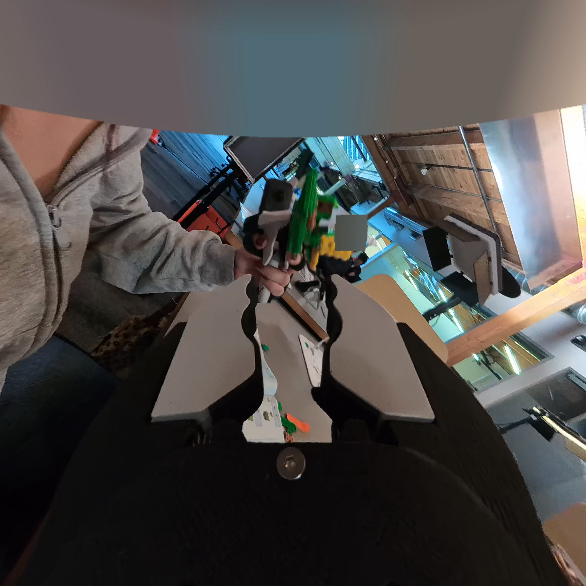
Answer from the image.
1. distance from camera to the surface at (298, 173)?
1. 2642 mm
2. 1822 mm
2.
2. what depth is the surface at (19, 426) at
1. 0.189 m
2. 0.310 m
2.
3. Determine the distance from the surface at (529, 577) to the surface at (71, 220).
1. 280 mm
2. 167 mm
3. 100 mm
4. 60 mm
1.
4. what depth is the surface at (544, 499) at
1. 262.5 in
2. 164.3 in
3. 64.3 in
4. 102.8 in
4.
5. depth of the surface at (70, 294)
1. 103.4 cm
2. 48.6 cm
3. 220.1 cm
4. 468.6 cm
1.
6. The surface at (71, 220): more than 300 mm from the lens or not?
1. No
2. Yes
1.
